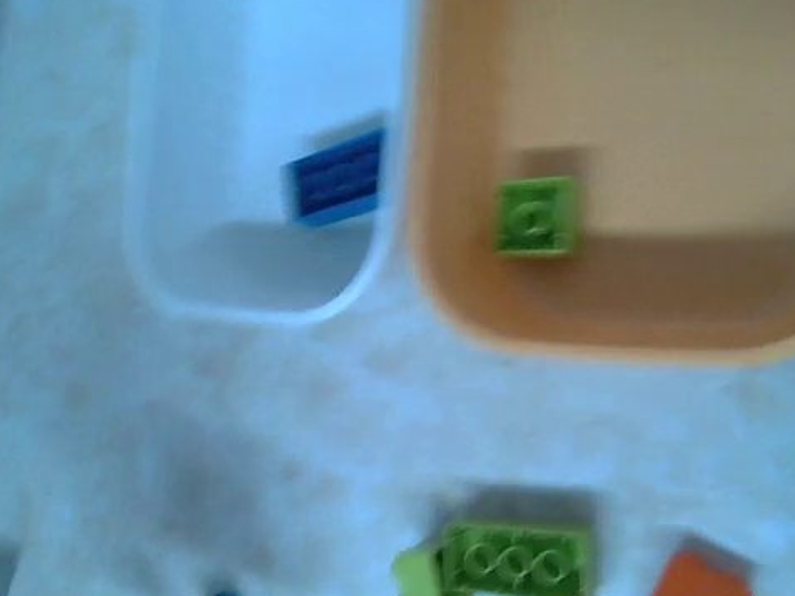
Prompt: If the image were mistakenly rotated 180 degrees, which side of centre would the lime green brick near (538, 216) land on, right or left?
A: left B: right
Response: A

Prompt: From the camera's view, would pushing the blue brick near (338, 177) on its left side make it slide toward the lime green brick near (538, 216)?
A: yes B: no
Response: A

